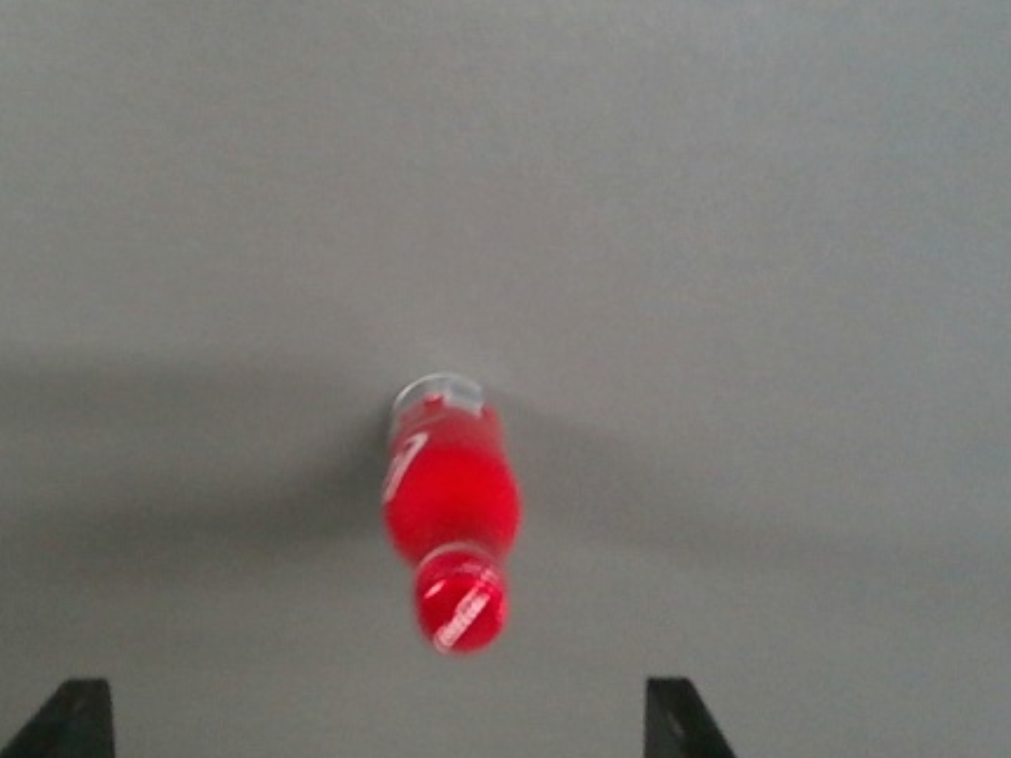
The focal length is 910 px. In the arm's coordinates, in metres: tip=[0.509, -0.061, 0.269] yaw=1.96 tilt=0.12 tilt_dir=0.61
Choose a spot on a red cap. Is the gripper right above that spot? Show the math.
Red cap: pixel (458, 580)
Going straight down, the gripper lands at: (391, 356)
Gap right in the picture ~ 0.021 m
Gap up in the picture ~ -0.026 m
Picture right, in the arm's axes = (cos(yaw), sin(yaw)) = (cos(1.96), sin(1.96)) = (-0.379, 0.925)
Picture up, in the arm's axes = (-sin(yaw), cos(yaw)) = (-0.925, -0.379)
Move = gap right * picture right + gap up * picture up = 0.021 * (-0.379, 0.925) + (-0.026) * (-0.925, -0.379) = (0.016, 0.029) m
Goal = tip + move = (0.509, -0.061) + (0.016, 0.029) = (0.525, -0.032) m
Length of the move = sqrt(0.016**2 + 0.029**2) = 0.033 m
Lined up (within 0.02 m)? 0.033 >= 0.02, so no
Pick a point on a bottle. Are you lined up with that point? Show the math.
Bottle: pixel (449, 486)
Going straight down, the gripper lands at: (391, 356)
Gap right in the picture ~ 0.021 m
Gap up in the picture ~ -0.017 m
Picture right, in the arm's axes = (cos(yaw), sin(yaw)) = (cos(1.96), sin(1.96)) = (-0.379, 0.925)
Picture up, in the arm's axes = (-sin(yaw), cos(yaw)) = (-0.925, -0.379)
Move = gap right * picture right + gap up * picture up = 0.021 * (-0.379, 0.925) + (-0.017) * (-0.925, -0.379) = (0.008, 0.026) m
Goal = tip + move = (0.509, -0.061) + (0.008, 0.026) = (0.517, -0.035) m
Length of the move = sqrt(0.008**2 + 0.026**2) = 0.027 m
Lined up (within 0.02 m)? 0.027 >= 0.02, so no
